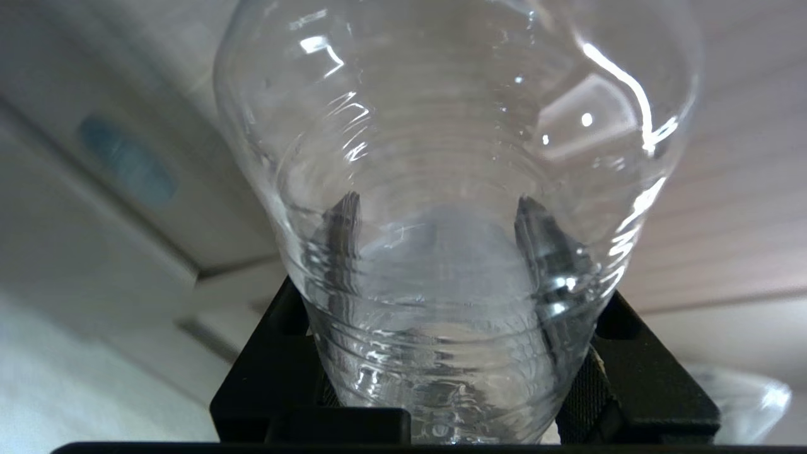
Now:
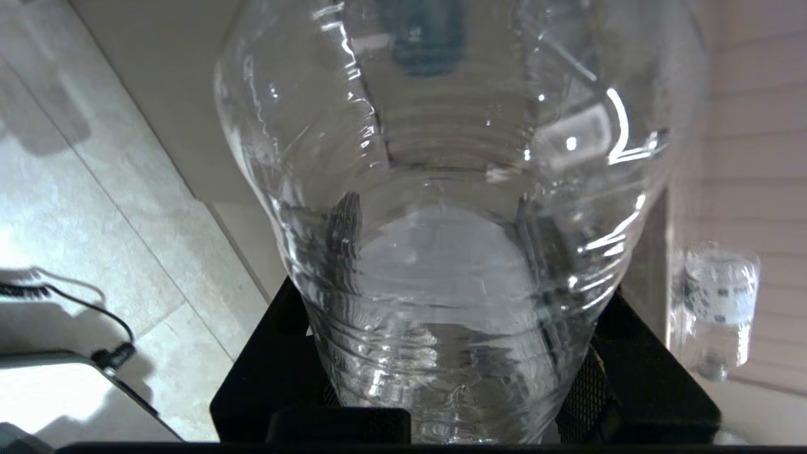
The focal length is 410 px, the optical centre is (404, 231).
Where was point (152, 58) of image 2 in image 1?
out of view
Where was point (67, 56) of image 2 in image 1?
out of view
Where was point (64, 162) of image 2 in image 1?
out of view
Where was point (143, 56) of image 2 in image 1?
out of view
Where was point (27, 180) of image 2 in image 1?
out of view
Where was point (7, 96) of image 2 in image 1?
out of view
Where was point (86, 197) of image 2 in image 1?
out of view
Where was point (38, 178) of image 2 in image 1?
out of view
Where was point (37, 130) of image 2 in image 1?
out of view
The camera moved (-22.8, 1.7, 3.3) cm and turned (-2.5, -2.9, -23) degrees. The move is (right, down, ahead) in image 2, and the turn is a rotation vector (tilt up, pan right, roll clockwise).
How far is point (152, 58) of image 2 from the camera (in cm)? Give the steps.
In image 1: out of view, so can't triangulate
Estimated depth ≈ 57.9 cm
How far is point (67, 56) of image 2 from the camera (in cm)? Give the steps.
In image 1: out of view, so can't triangulate
Estimated depth ≈ 68.6 cm
